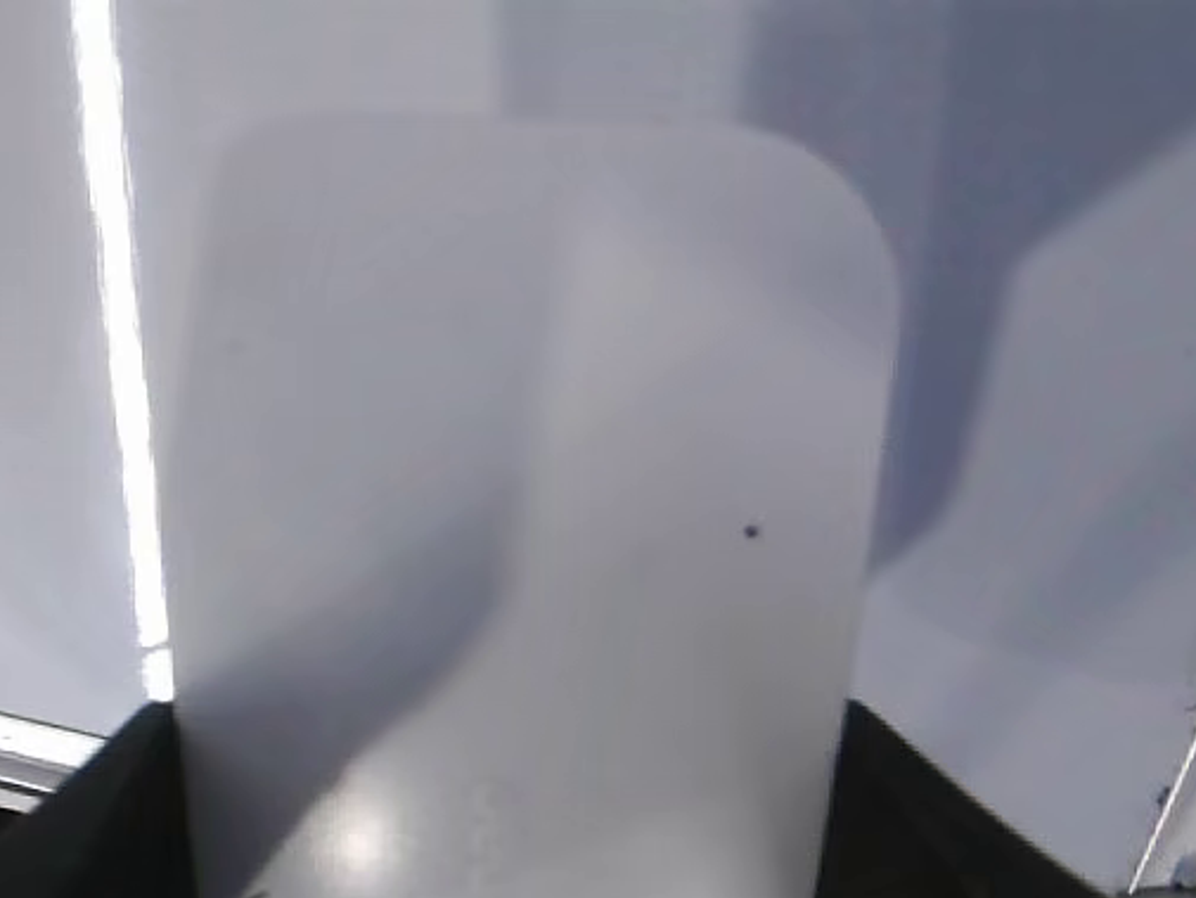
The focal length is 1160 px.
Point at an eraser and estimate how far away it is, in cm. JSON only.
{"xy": [524, 593], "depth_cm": 10.5}
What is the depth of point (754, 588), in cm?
10.3
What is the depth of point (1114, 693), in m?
0.186
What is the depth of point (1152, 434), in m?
0.167
